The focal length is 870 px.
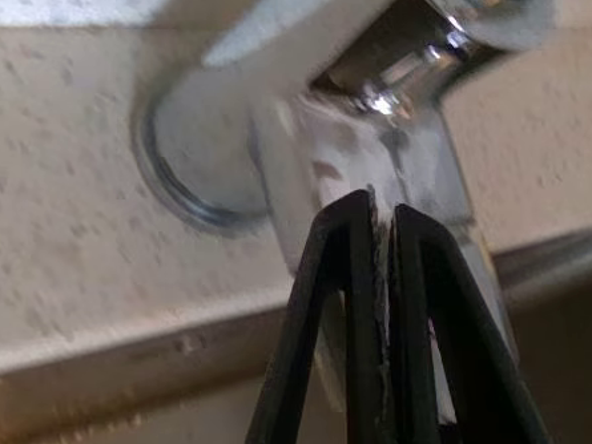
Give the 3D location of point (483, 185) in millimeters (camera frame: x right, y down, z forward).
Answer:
(73, -14, 341)

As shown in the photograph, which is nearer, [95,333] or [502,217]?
[95,333]

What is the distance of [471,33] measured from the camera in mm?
185

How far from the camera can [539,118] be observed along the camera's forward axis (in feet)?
1.23

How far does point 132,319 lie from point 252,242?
4.8cm

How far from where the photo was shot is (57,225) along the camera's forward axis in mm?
235

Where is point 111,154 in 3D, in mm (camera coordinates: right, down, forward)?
(-53, -19, 251)

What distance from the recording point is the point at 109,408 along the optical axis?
0.44m

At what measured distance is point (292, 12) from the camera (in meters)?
0.21

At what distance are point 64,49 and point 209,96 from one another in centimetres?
4.8

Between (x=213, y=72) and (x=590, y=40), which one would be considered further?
(x=590, y=40)

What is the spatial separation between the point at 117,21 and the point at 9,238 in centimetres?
7.6

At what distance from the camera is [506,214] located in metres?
0.34

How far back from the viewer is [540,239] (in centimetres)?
35.2

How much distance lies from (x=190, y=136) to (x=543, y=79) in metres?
0.20

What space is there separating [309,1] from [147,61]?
0.245 ft

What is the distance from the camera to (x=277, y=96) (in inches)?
8.59

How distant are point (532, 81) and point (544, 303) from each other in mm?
151

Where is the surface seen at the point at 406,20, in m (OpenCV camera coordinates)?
(0.024, -0.044, 0.194)

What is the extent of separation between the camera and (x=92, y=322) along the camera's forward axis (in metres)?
0.23
